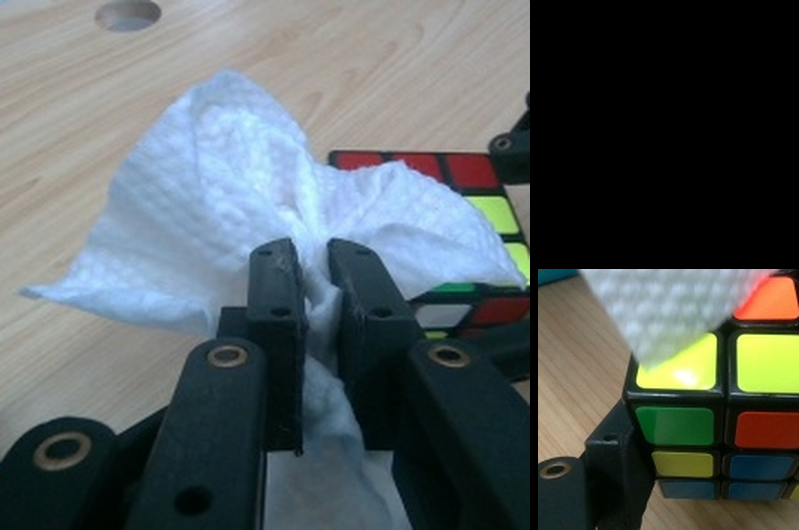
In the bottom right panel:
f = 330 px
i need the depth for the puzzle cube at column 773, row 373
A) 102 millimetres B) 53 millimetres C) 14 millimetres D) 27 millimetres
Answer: B) 53 millimetres
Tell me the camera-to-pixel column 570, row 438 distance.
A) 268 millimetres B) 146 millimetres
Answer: B) 146 millimetres
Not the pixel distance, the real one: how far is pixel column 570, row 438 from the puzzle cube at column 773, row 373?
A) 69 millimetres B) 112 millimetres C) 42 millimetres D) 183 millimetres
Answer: B) 112 millimetres
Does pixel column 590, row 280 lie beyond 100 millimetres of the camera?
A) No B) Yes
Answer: A) No
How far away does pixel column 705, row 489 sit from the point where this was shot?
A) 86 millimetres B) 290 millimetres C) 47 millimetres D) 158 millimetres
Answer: A) 86 millimetres
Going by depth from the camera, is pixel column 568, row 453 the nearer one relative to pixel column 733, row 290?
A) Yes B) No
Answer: B) No
